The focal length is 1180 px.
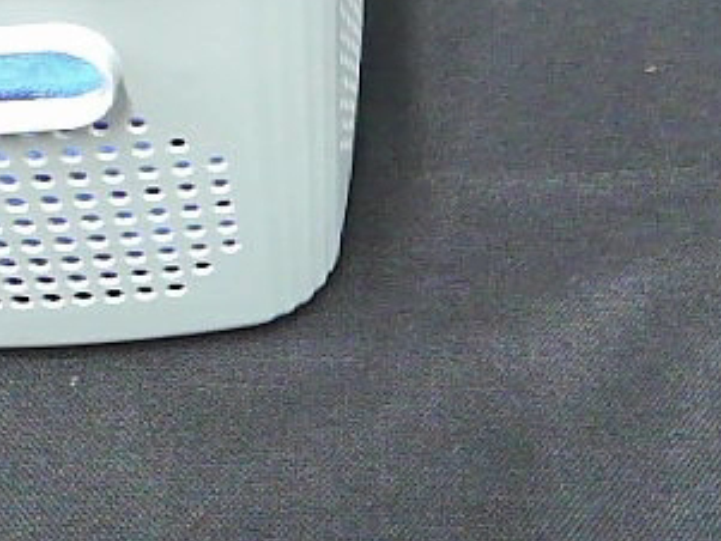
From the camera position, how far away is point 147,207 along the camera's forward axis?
0.37 m

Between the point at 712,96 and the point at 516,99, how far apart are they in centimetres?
8.6

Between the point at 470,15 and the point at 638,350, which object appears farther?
the point at 470,15

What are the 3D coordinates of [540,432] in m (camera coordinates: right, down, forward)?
(0.062, 0.056, 0.411)

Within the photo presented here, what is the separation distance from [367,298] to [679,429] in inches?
4.82

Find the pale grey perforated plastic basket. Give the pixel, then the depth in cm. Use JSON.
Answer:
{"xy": [13, 204], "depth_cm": 36.3}

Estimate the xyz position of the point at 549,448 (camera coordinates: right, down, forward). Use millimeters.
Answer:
(65, 61, 407)

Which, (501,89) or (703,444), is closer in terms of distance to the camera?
(703,444)

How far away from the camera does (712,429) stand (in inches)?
16.14

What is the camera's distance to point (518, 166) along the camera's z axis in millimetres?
487

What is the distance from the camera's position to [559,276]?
452mm

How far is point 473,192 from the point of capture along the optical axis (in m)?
0.48

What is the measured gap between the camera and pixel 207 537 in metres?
0.39

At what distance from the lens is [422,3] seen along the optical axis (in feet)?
1.81

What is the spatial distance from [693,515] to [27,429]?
0.23 m

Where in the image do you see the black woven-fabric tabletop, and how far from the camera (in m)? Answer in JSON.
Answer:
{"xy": [705, 180], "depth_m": 0.481}

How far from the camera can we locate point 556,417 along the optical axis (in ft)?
1.36

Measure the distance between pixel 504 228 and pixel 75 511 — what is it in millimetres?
192

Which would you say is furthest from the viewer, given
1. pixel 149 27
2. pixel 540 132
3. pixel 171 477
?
pixel 540 132
